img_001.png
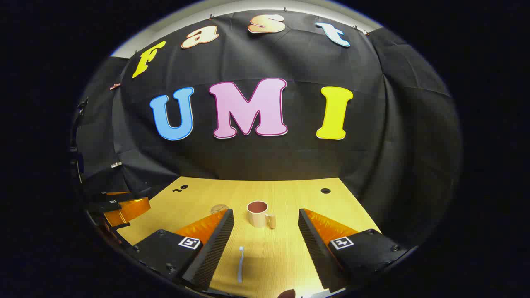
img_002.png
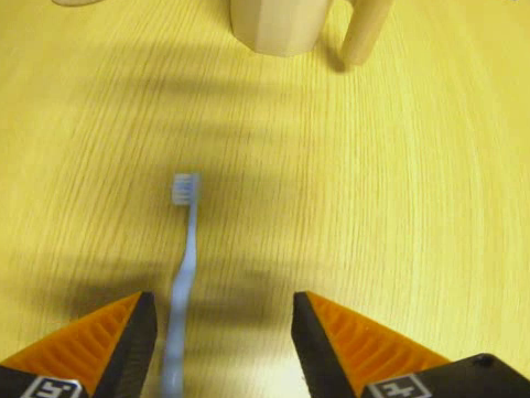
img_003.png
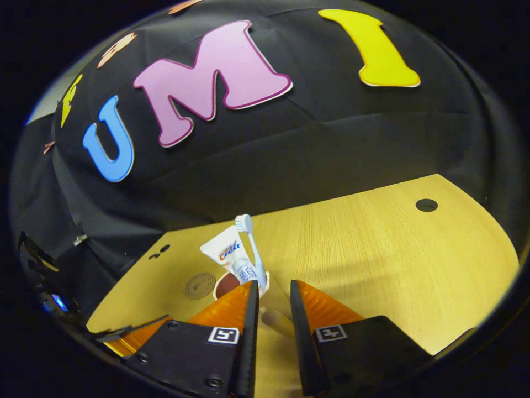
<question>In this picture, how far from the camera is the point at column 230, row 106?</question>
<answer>Estimated at 33.5 cm.</answer>
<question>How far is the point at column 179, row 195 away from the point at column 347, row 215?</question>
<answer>Just about 49.5 cm.</answer>
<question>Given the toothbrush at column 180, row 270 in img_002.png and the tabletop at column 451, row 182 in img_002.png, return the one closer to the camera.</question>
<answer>It looks like the toothbrush is nearer.</answer>
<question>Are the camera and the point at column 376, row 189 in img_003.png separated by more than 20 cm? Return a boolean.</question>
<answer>true</answer>
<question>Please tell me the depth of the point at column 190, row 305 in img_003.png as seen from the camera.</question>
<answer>Somewhere near 27.9 cm.</answer>
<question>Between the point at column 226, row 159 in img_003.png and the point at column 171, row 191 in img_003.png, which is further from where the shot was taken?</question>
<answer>the point at column 171, row 191 in img_003.png</answer>
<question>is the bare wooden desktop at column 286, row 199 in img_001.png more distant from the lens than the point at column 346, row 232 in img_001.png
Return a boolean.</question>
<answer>true</answer>
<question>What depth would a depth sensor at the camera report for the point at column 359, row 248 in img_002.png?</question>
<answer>Estimated at 20.3 cm.</answer>
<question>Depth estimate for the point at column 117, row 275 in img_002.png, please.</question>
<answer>It's roughly 18.3 cm from the lens.</answer>
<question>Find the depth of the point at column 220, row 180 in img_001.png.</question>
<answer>Estimated at 81.5 cm.</answer>
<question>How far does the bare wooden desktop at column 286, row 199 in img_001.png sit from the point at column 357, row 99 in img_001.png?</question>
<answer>~67.9 cm</answer>
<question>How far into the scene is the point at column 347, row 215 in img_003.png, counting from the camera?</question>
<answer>37.0 cm, roughly.</answer>
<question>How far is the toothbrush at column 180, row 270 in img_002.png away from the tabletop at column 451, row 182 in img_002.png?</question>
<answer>Straight line: 18.7 cm.</answer>
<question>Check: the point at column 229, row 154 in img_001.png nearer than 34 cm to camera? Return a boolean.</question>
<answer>false</answer>
